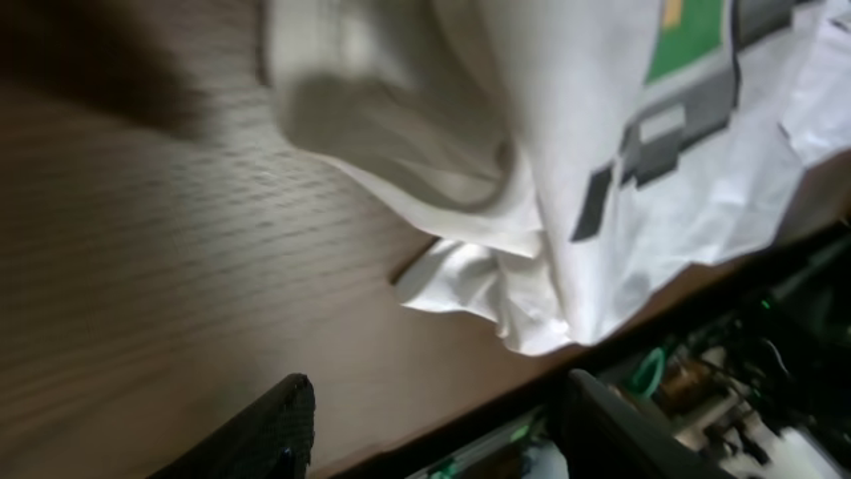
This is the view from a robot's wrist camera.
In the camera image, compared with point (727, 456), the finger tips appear higher.
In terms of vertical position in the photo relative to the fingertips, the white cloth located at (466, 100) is further up.
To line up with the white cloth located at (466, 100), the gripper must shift right.
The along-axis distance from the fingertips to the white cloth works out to 0.042 m.
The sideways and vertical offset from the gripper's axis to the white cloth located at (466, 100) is 0.010 m to the right and 0.056 m up.
